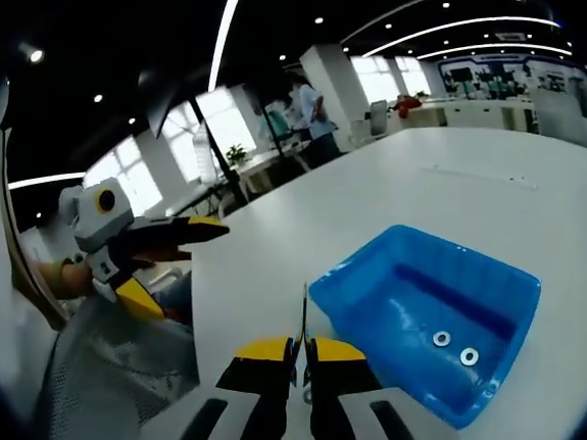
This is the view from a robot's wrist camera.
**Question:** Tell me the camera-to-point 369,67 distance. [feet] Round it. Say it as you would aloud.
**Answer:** Thirteen feet

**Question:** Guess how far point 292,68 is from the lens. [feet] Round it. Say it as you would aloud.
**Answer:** Thirteen feet

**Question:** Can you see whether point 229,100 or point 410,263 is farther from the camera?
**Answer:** Point 229,100

